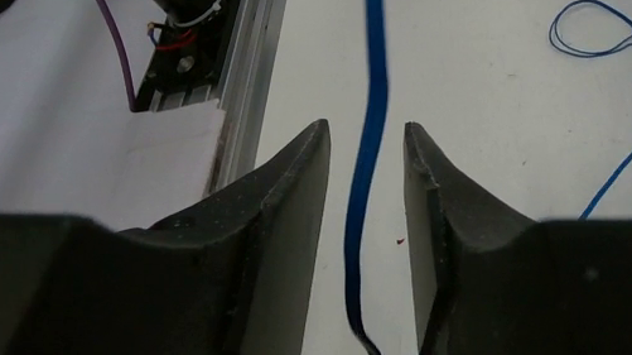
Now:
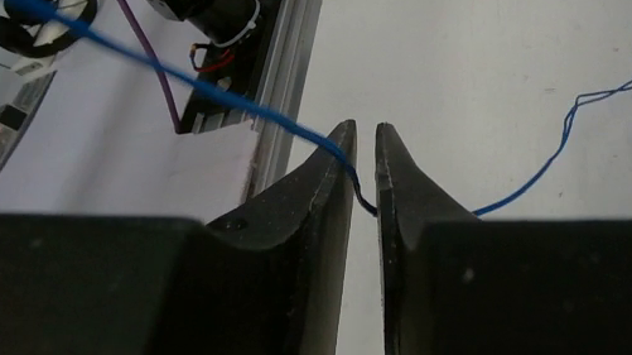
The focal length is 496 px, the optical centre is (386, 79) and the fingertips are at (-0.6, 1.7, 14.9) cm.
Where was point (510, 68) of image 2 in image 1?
[476, 57]
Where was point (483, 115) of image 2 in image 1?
[452, 97]
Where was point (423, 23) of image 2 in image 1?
[392, 14]
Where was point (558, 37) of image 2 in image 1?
[519, 31]
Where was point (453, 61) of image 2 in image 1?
[422, 49]
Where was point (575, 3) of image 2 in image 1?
[534, 2]
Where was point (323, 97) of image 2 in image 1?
[293, 79]
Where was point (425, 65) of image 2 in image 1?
[395, 51]
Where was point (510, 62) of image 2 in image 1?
[476, 51]
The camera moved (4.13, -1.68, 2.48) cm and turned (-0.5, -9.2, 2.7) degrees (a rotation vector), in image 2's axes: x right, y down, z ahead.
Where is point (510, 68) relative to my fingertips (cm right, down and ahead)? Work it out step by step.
Match in image 1: (476, 57)
Lens distortion: small
With the camera's turn undone = (476, 57) rotated by (0.5, 9.2, -2.7) degrees = (560, 45)
Shift in x = 560 - 510 = 50 px
Pixels from centre = 560 - 386 = 174 px
Depth = (focal length * move right - pixels from centre * move ahead) / shift = (496 * 4.13 - 174 * 2.48) / 50 = (2048.48 - 431.52) / 50 = 1616.96 / 50 = 32.3 cm
Right of the camera = (x - centre x) * depth / focal length = (510 - 386) * 32.3 / 496 = 8.1 cm
Down from the camera = (y - centre y) * depth / focal length = (68 - 79) * 32.3 / 496 = -0.7 cm
From the fingertips = (right, down, depth) - fingertips = (8.1, -0.7, 32.3) - (-0.6, 1.7, 14.9) = (8.7, -2.4, 17.4) cm
Between the fingers? no
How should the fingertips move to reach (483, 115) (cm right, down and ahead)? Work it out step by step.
Match in image 1: (452, 97)
Lens distortion: small
With the camera's turn undone = (452, 97) rotated by (0.5, 9.2, -2.7) degrees = (536, 88)
Shift in x = 536 - 483 = 53 px
Pixels from centre = 536 - 386 = 150 px
Depth = (focal length * move right - pixels from centre * move ahead) / shift = (496 * 4.13 - 150 * 2.48) / 53 = (2048.48 - 372) / 53 = 1676.48 / 53 = 31.6 cm
Right of the camera = (x - centre x) * depth / focal length = (483 - 386) * 31.6 / 496 = 6.2 cm
Down from the camera = (y - centre y) * depth / focal length = (115 - 79) * 31.6 / 496 = 2.3 cm
From the fingertips = (right, down, depth) - fingertips = (6.2, 2.3, 31.6) - (-0.6, 1.7, 14.9) = (6.8, 0.6, 16.7) cm
Between the fingers? no
